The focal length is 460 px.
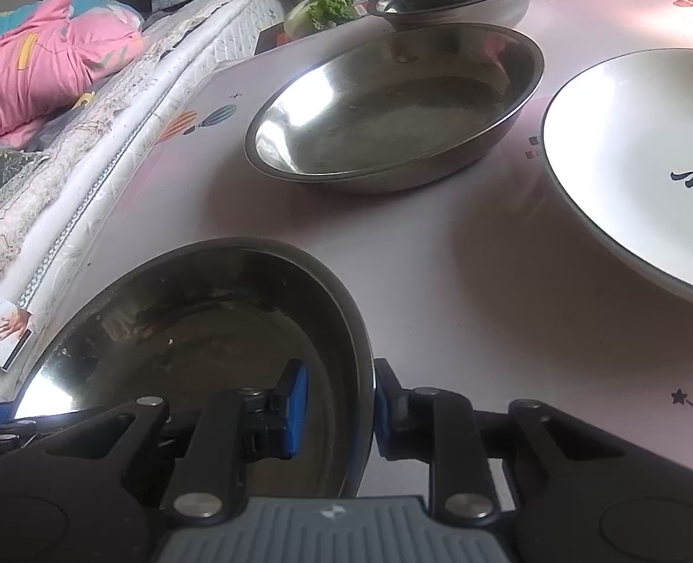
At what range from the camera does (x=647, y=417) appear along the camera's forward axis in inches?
4.88

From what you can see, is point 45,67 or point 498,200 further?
point 45,67

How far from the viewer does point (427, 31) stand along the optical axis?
30.7 centimetres

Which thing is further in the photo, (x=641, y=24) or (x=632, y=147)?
(x=641, y=24)

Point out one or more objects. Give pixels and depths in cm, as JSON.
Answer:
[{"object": "white plate", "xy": [690, 182], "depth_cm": 16.4}, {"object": "steel basin", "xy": [475, 7], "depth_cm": 30.6}]

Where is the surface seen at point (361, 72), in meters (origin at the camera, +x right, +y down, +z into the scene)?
(0.012, -0.160, 0.328)

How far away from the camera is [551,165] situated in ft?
0.550

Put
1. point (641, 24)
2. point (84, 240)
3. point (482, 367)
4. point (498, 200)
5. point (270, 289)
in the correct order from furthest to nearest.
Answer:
point (84, 240) > point (641, 24) > point (498, 200) > point (270, 289) > point (482, 367)

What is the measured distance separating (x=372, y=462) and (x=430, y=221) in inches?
4.89

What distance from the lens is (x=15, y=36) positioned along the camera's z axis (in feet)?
2.135

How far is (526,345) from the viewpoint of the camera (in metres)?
0.161

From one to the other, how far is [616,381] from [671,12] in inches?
14.40

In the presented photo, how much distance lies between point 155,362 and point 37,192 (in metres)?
0.340

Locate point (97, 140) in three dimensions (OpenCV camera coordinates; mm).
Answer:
(-317, -177, 506)

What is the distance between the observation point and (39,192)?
404 millimetres

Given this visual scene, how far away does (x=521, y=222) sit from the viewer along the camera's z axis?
200 millimetres

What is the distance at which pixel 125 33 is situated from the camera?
2.653 feet

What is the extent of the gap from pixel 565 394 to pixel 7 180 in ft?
1.910
